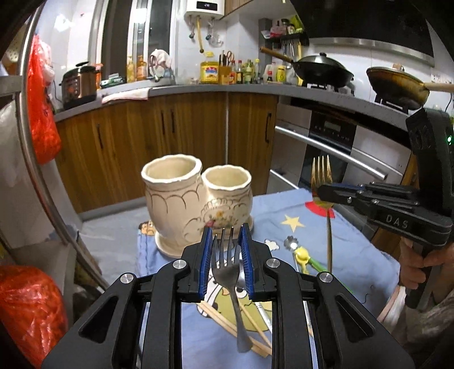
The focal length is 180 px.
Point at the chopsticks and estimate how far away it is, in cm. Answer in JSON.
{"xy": [227, 323], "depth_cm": 18.2}
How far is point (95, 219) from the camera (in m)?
1.014
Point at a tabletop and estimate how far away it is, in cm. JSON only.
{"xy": [368, 255], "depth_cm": 25.3}
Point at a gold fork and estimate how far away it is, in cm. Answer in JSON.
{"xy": [322, 175], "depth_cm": 17.3}
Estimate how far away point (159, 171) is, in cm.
25.0
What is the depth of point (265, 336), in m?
0.162
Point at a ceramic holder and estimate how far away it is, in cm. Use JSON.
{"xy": [195, 204], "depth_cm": 22.8}
